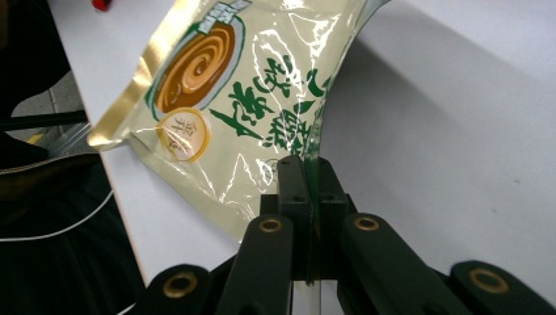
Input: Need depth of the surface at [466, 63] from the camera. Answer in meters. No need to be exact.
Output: 0.12m
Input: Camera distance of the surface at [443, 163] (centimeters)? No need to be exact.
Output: 11cm
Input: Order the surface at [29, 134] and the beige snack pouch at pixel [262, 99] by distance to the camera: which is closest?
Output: the beige snack pouch at pixel [262, 99]
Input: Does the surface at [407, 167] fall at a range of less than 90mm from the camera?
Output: no
